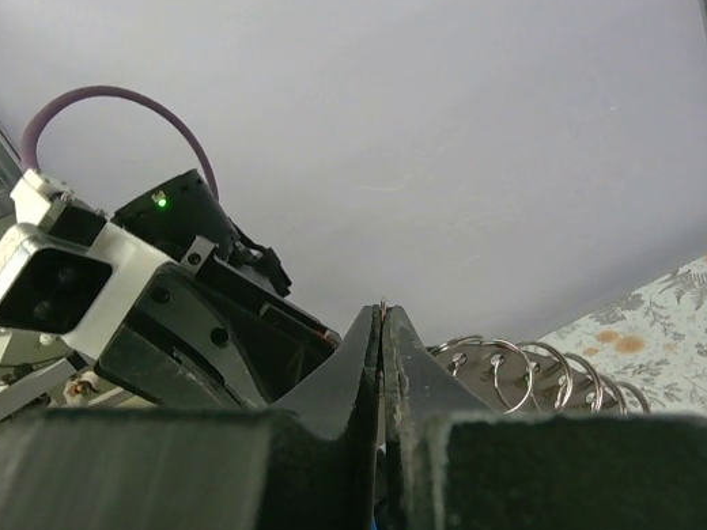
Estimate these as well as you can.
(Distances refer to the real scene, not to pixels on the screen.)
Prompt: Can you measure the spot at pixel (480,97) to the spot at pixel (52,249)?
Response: Roughly 27.1 in in a straight line.

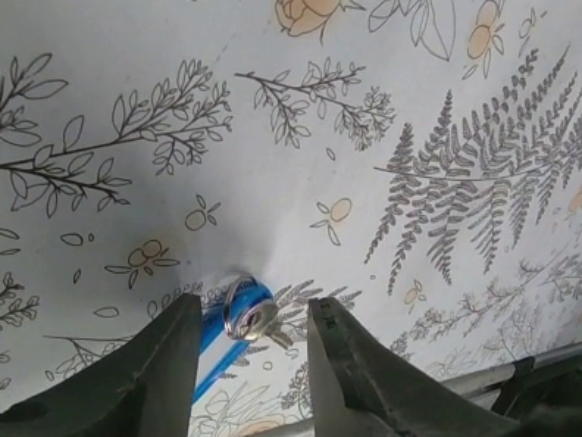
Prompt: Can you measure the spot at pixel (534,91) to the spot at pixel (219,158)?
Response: Roughly 5.4 in in a straight line.

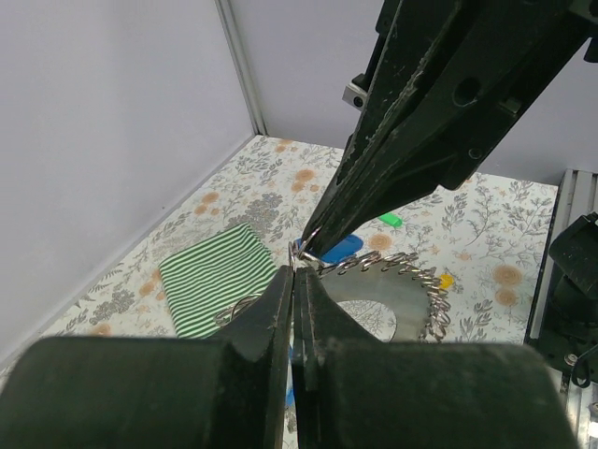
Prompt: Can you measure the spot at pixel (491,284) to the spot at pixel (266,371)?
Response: Roughly 22.7 in in a straight line.

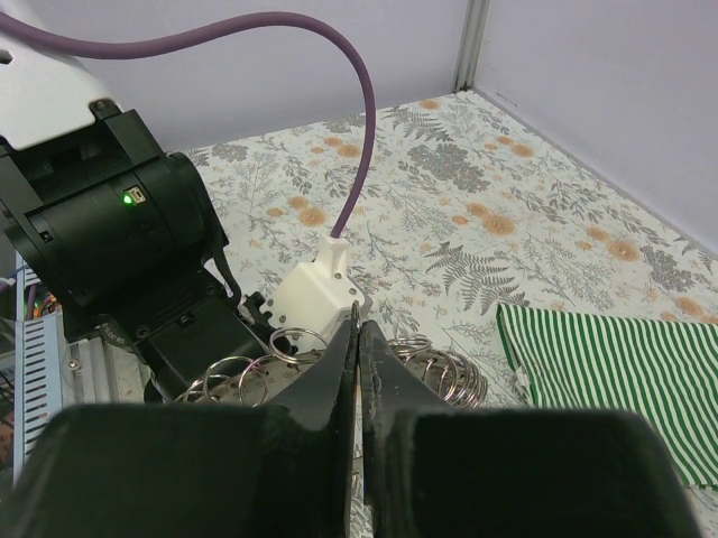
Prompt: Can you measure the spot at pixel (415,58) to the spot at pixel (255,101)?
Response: Roughly 13.4 in in a straight line.

